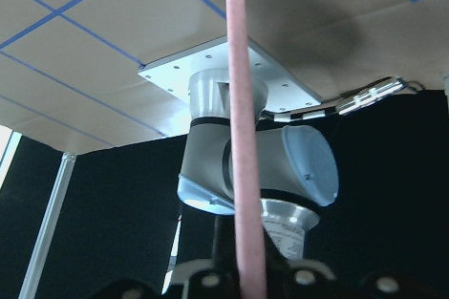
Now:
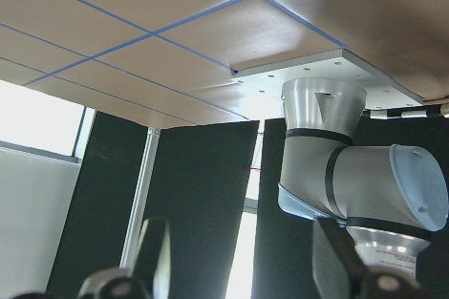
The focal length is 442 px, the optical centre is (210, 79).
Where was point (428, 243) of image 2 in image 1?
[318, 217]
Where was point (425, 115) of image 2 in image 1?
[323, 114]
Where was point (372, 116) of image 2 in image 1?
[275, 118]
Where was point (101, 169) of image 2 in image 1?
[15, 213]
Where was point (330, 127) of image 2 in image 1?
[230, 115]
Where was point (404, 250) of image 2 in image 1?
[294, 221]
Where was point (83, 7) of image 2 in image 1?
out of view
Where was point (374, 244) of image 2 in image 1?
[264, 213]
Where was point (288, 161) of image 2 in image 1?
[188, 152]
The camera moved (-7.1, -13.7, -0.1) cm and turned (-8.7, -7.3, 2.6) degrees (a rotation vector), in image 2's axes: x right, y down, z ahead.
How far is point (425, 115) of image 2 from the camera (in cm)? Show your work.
In image 1: (323, 114)
Lens distortion: small
Corrected for the turn = (323, 114) rotated by (8.7, 7.3, -2.6) degrees = (386, 40)
Parallax in y = 40 - 115 = -75 px
Pixels from centre = 40 - 79 = -39 px
Depth = (focal length * move down - pixels from centre * move ahead) / parallax = (442 * (-13.7) - (-39) * (-0.1)) / (-75) = (-6055.4 - 3.9) / (-75) = -6059.3 / (-75) = 80.8 cm
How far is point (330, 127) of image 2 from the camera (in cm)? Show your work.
In image 1: (230, 115)
Lens distortion: small
Corrected for the turn = (230, 115) rotated by (8.7, 7.3, -2.6) degrees = (287, 45)
Parallax in y = 45 - 127 = -82 px
Pixels from centre = 45 - 79 = -34 px
Depth = (focal length * move down - pixels from centre * move ahead) / parallax = (442 * (-13.7) - (-34) * (-0.1)) / (-82) = (-6055.4 - 3.4) / (-82) = -6058.8 / (-82) = 73.9 cm
